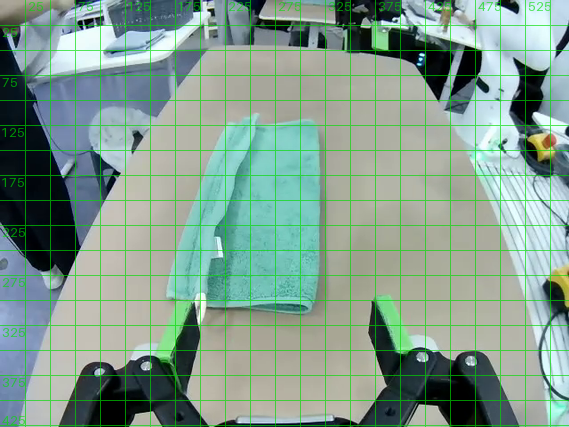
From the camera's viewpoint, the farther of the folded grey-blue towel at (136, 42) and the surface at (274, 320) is the folded grey-blue towel at (136, 42).
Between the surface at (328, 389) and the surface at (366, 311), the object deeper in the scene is the surface at (366, 311).
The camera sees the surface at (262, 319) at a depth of thirty-three centimetres.
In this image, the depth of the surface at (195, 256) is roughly thirty-eight centimetres.
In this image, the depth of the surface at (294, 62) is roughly seventy-six centimetres.
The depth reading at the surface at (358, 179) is forty-seven centimetres.
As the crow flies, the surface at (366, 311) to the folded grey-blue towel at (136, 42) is ninety-eight centimetres.
